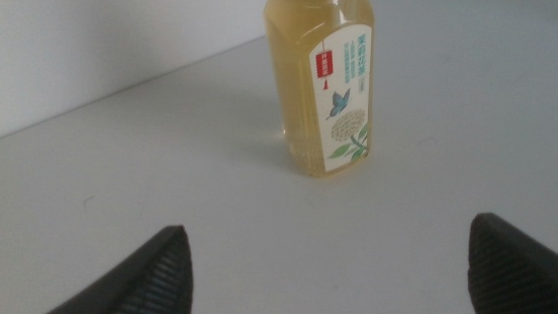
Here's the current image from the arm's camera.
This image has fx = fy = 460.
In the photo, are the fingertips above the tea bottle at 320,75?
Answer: no
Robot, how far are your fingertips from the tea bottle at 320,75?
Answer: 0.18 meters
